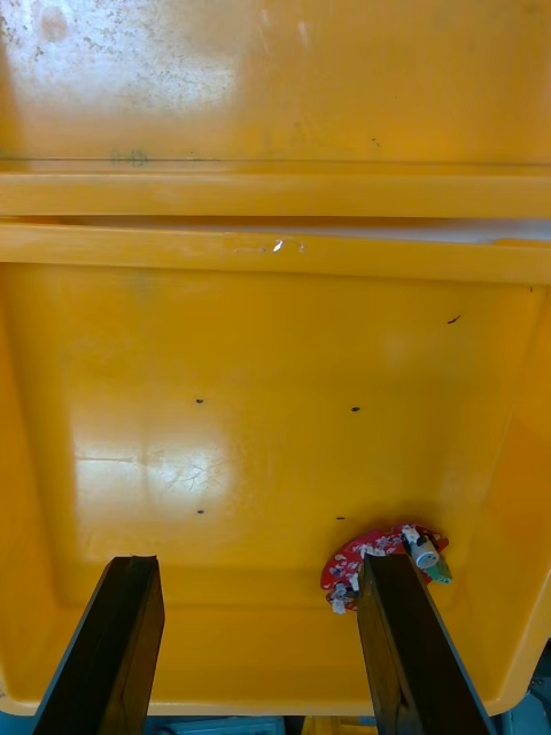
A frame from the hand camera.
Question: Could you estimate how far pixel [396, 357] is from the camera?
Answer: I'd estimate 10.3 inches.

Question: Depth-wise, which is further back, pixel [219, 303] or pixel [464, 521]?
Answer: I think pixel [464, 521].

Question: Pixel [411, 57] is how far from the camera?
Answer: About 8.1 inches.

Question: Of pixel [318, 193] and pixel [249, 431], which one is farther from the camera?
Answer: Looks like pixel [249, 431].

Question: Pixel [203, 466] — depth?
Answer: Pixel [203, 466] sits about 11.4 inches away.

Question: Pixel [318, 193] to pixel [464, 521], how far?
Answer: I get 10.2 inches.

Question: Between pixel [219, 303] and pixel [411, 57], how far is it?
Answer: It's about 5.8 inches.

